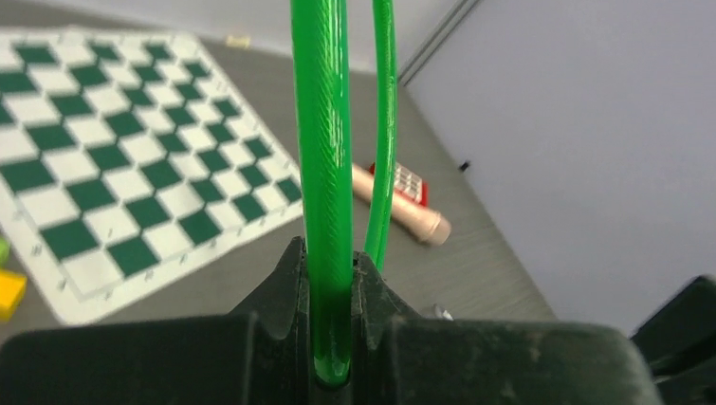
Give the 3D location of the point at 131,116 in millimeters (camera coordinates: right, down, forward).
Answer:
(-261, -99, 463)

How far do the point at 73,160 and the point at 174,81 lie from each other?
191mm

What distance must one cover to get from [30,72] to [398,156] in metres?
0.55

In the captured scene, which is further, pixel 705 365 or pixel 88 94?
pixel 88 94

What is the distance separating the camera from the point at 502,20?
84.8cm

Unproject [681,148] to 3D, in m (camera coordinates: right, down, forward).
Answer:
(0.515, -0.086, 0.663)

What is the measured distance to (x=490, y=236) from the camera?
79.6 cm

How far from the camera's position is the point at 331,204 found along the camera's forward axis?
0.09 meters

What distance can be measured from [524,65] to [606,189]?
0.28 metres

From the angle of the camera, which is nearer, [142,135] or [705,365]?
[705,365]

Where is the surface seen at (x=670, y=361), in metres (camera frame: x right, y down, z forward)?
(0.155, 0.079, 0.205)

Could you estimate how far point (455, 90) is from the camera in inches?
36.71

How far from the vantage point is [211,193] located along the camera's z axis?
1.528ft

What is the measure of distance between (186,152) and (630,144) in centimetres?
70.8

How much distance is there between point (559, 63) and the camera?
0.78 meters

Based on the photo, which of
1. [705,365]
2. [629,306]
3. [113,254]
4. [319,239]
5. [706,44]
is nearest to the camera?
[319,239]

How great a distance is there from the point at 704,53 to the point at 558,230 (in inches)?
13.88

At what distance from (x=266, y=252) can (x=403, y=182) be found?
28.0 centimetres

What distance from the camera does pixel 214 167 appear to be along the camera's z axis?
1.615 feet

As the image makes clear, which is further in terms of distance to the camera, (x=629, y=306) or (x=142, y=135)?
(x=629, y=306)

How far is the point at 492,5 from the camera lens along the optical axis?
33.88 inches

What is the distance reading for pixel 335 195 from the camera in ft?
0.30

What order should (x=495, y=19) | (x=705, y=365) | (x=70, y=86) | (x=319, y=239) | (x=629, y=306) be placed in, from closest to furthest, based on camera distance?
(x=319, y=239), (x=705, y=365), (x=70, y=86), (x=629, y=306), (x=495, y=19)
